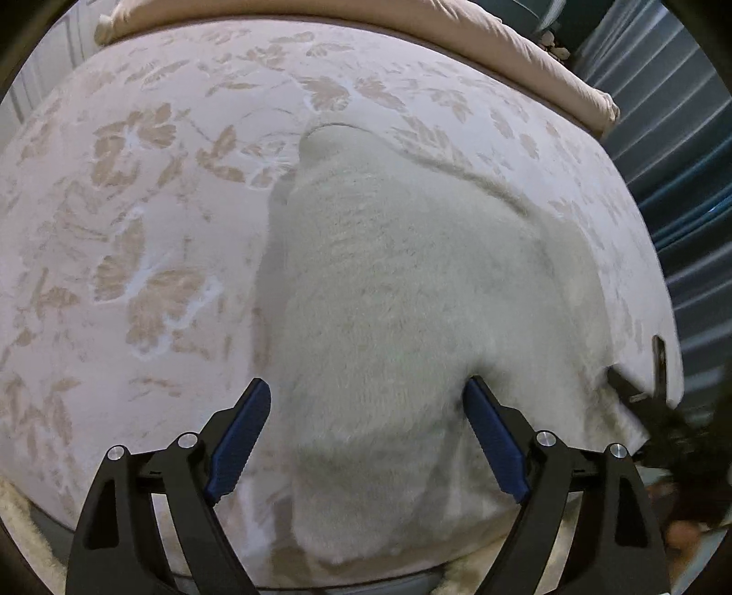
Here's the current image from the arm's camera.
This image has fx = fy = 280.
Of the bed @ (137, 228) and the surface at (191, 510), the one nearer the lens is the surface at (191, 510).
Of the surface at (379, 307) and the surface at (172, 131), the lower depth value goes to the surface at (379, 307).
The surface at (169, 407) lies at roughly 0.131 m from the camera.
